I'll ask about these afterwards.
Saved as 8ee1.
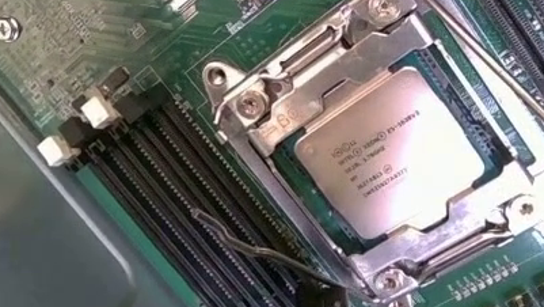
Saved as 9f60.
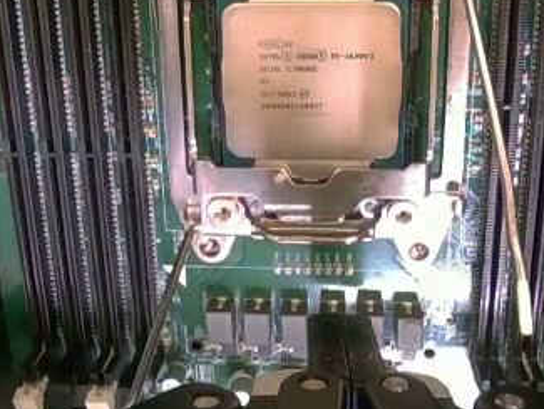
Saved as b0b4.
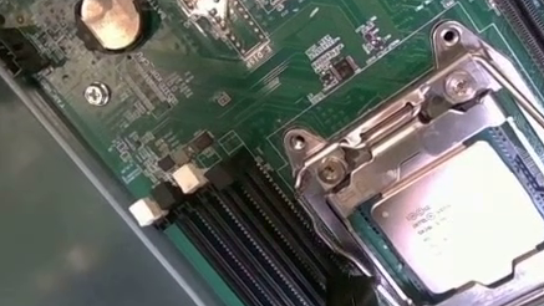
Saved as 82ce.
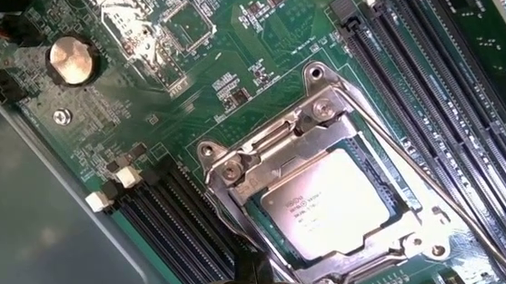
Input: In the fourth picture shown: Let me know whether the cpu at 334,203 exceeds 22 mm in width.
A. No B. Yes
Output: B
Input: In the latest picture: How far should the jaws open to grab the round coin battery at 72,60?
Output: 23 mm
